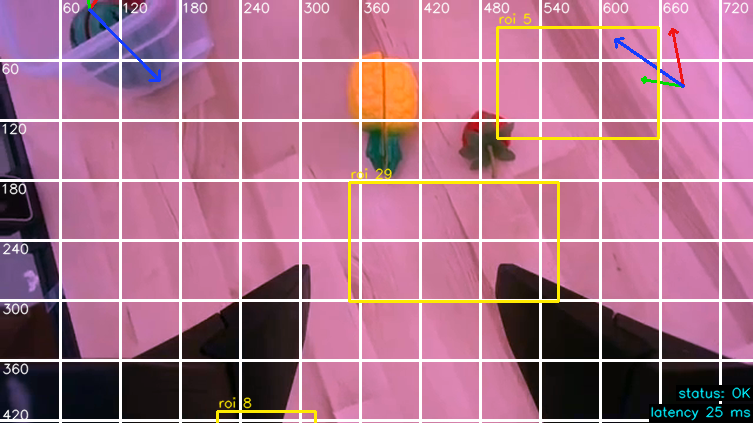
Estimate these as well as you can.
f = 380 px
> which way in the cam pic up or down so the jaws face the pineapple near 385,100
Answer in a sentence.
Per the wrist feed, pointing the jaws at the pineapple near 385,100 needs a move up.
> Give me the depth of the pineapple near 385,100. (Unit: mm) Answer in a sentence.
The depth at the pineapple near 385,100 is 246mm.
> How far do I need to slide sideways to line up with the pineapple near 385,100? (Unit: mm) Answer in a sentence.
Lining my fingers up with the pineapple near 385,100 takes a sideways move of 4mm to the left.
